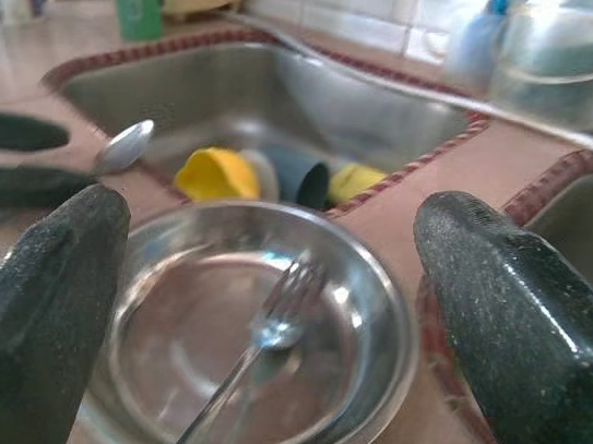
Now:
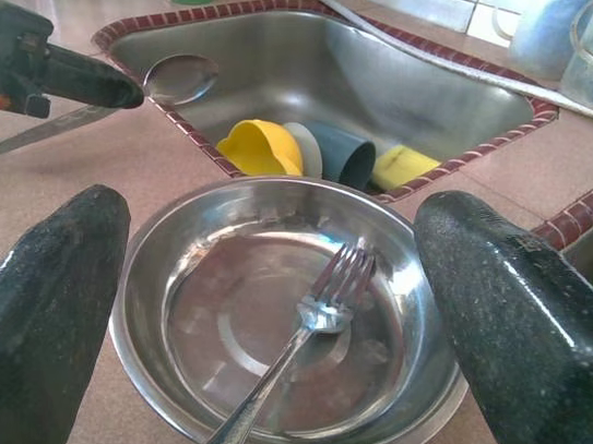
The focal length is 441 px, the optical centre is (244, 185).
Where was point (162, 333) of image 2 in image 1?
[112, 365]
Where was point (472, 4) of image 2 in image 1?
[405, 28]
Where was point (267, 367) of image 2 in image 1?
[219, 386]
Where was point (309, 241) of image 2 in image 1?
[257, 261]
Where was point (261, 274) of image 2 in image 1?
[212, 297]
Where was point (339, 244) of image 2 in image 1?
[286, 262]
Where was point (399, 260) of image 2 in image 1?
[346, 272]
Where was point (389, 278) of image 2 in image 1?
[337, 291]
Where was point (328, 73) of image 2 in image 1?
[279, 99]
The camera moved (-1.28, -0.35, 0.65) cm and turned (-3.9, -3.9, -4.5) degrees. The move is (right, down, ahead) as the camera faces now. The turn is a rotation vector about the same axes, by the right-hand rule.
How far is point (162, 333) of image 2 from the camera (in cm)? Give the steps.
Match in image 1: (112, 365)
Lens distortion: small
Without the rotation = (112, 365) rotated by (3.9, 3.9, 4.5) degrees = (135, 319)
Parallax in x = 135 - 162 = -27 px
Pixels from centre = 135 - 244 = -109 px
Depth = (focal length * move right - pixels from centre * move ahead) / parallax = (441 * (-1.28) - (-109) * 0.65) / (-27) = (-564.48 - (-70.85)) / (-27) = -493.63 / (-27) = 18.3 cm
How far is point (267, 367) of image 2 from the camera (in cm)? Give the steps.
Match in image 1: (219, 386)
Lens distortion: small
Without the rotation = (219, 386) rotated by (3.9, 3.9, 4.5) degrees = (235, 349)
Parallax in x = 235 - 267 = -32 px
Pixels from centre = 235 - 244 = -9 px
Depth = (focal length * move right - pixels from centre * move ahead) / parallax = (441 * (-1.28) - (-9) * 0.65) / (-32) = (-564.48 - (-5.85)) / (-32) = -558.63 / (-32) = 17.5 cm
